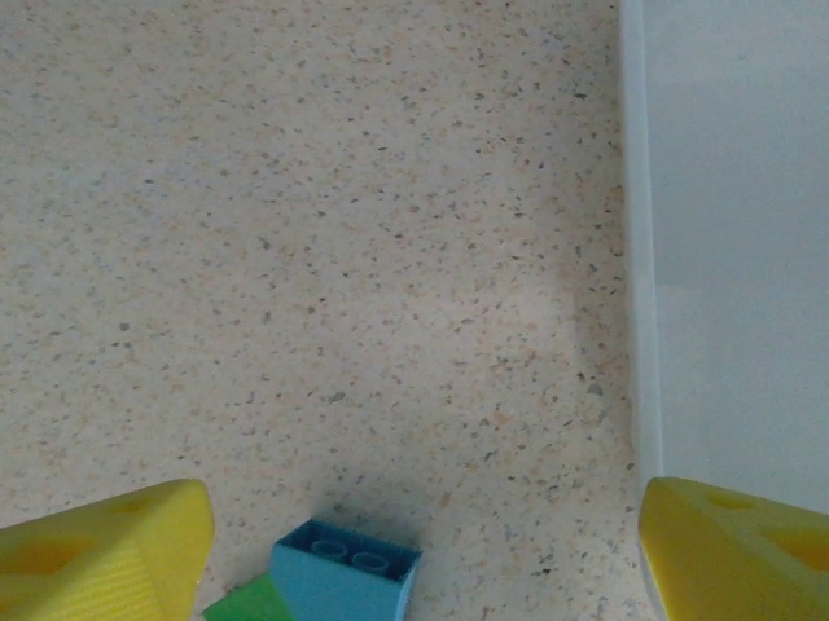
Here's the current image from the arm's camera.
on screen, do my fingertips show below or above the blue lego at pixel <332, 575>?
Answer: In the frame, the fingertips are above the blue lego at pixel <332, 575>.
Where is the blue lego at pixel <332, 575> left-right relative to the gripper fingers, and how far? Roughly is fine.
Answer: 30 millimeters left, approximately.
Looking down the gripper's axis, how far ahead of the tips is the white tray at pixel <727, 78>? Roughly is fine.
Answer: It's 146 millimeters.
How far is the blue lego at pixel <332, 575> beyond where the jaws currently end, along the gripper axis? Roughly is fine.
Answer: Estimated 44 millimeters.
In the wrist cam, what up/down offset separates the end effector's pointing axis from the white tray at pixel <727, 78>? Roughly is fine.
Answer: Moving 69 millimeters up aligns it.
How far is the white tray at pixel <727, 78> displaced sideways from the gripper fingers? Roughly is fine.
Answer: My estimate is 117 millimeters right.
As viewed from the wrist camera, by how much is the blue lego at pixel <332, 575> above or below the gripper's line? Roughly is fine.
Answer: 80 millimeters down.
